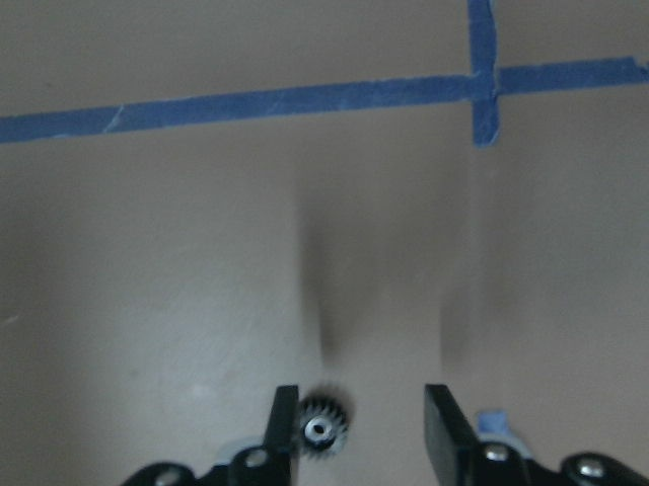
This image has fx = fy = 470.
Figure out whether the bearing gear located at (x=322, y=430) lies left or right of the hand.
Left
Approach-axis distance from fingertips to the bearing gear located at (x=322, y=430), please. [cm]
Approx. 2.4 centimeters
